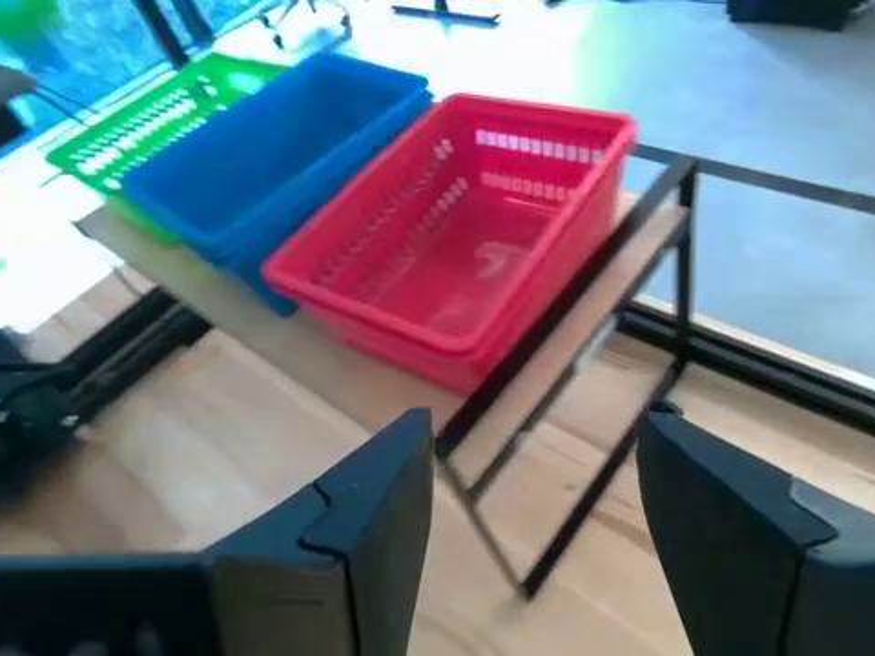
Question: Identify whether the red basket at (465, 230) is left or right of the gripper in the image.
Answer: Left

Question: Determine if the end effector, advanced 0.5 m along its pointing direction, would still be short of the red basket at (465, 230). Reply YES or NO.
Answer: NO

